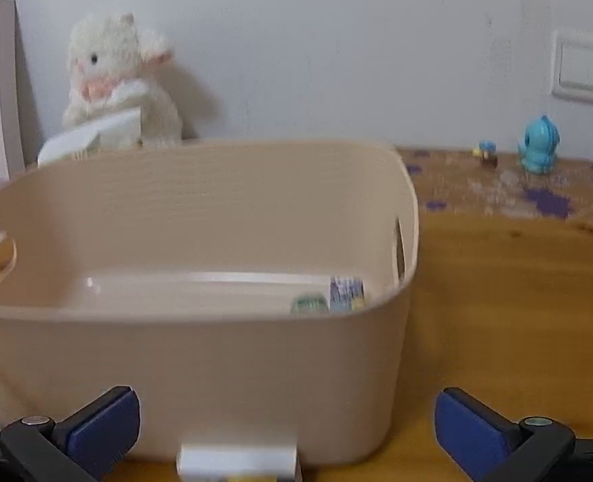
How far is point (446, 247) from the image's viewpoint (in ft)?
1.462

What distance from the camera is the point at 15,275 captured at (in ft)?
1.164

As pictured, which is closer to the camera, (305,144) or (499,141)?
(305,144)

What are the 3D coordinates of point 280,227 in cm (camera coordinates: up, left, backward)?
(1.0, 1.2, -38.7)

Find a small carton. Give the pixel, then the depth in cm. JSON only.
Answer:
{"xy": [345, 293], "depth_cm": 35.2}

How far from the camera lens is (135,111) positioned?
21.01 inches

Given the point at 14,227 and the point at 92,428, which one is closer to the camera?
the point at 92,428

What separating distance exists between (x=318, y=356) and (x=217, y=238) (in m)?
0.220

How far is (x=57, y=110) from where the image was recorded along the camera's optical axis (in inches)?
29.10

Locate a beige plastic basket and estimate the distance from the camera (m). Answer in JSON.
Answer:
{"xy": [190, 371], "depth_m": 0.203}

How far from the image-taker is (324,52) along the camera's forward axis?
634 mm

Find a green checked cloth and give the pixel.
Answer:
(308,304)

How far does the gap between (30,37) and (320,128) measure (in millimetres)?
489

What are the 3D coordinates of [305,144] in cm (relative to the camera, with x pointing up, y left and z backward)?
(6.9, -0.6, -35.7)

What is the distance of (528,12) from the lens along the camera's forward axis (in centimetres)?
55.1

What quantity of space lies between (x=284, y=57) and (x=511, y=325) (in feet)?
1.524

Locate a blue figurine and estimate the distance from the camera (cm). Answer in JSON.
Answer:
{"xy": [539, 144], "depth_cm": 56.7}

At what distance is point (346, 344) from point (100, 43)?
55.0 centimetres

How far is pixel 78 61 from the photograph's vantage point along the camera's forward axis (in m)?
0.584

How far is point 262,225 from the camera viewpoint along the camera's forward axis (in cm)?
38.9
